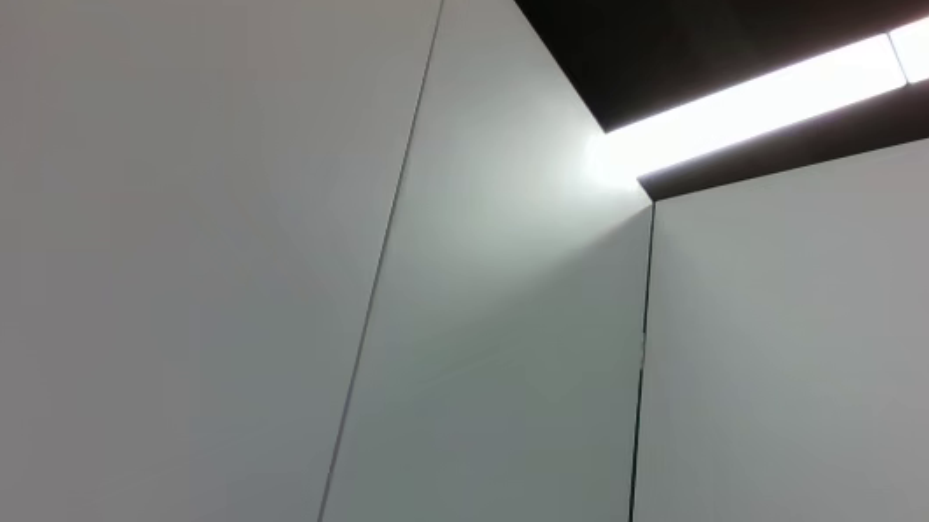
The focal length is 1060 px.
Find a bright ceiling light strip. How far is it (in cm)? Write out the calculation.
Position in the image: (763, 93)
Edges: (786, 67), (804, 120)
Apparent span = √((804 − 786)² + (120 − 67)²) = 56 px
Real span ≈ 16.2 cm
Distance from the camera = focal length × real span / apparent span = 1060 × 16.2 / 56 = 306.6 cm
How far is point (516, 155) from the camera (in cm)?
97.7
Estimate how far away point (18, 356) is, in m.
0.51
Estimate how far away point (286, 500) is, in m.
0.64
